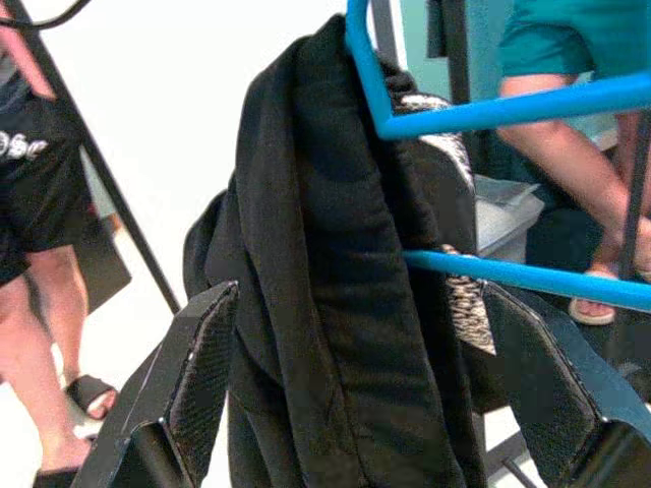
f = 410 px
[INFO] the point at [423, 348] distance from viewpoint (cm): 14.3
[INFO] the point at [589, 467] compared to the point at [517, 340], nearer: point at [589, 467]
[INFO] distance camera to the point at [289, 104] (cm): 14.1
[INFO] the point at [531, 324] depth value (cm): 8.6
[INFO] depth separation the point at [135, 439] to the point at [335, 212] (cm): 7.4
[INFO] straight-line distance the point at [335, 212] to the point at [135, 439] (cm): 9.1
